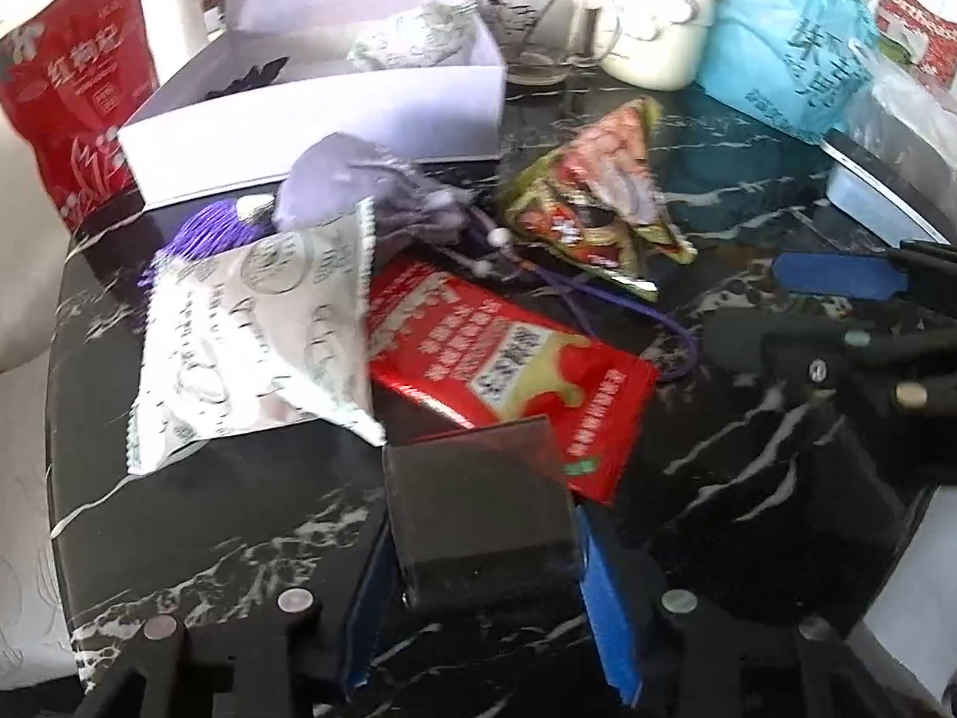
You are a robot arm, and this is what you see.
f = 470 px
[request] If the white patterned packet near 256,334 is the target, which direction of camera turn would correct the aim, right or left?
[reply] Left.
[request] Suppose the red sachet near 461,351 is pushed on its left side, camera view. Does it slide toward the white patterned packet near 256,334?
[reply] No.
